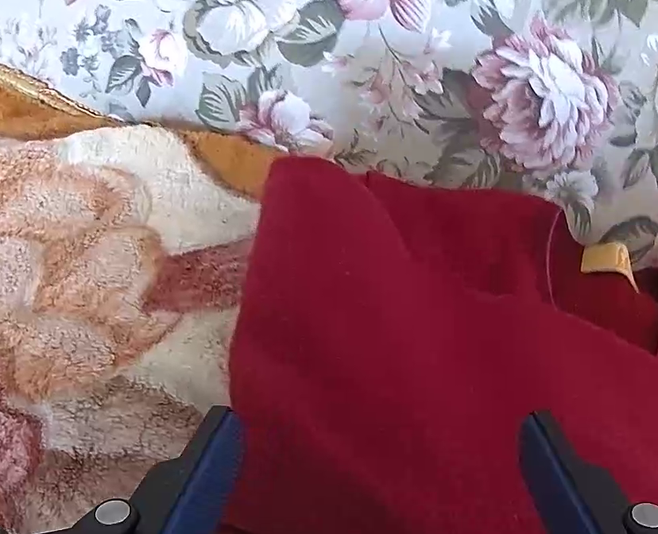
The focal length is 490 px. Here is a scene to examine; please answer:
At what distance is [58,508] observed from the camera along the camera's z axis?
131 millimetres

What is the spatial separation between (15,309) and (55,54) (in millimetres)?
213

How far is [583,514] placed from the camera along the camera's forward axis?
0.227ft

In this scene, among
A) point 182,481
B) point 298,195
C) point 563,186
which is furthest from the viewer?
point 563,186

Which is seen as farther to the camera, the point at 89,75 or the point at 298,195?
the point at 89,75

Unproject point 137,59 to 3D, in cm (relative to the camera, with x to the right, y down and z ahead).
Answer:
(-12.6, -13.5, 28.1)

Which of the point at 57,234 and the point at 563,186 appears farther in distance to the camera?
the point at 563,186

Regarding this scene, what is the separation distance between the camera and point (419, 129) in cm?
26.6

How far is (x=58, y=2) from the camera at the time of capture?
26.8cm

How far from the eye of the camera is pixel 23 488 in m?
0.132

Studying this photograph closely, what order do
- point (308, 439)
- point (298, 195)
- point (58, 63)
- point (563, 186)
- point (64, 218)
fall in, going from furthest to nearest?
point (58, 63) > point (563, 186) > point (64, 218) > point (298, 195) > point (308, 439)

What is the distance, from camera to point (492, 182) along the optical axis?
272 millimetres

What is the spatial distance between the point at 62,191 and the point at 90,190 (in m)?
0.016

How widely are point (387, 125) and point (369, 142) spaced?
15 mm

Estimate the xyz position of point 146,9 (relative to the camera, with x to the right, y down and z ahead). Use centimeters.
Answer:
(-11.8, -16.2, 26.4)

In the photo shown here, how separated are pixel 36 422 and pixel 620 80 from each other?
1.054 feet

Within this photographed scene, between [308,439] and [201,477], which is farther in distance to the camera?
[308,439]

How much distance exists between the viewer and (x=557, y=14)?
0.729ft

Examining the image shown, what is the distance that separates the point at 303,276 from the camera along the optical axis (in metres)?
0.173

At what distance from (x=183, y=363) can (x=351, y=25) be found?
0.195m

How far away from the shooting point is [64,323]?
181 millimetres

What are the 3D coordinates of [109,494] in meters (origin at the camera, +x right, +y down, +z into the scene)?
(-0.076, 0.074, 0.140)

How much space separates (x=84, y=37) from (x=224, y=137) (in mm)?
137
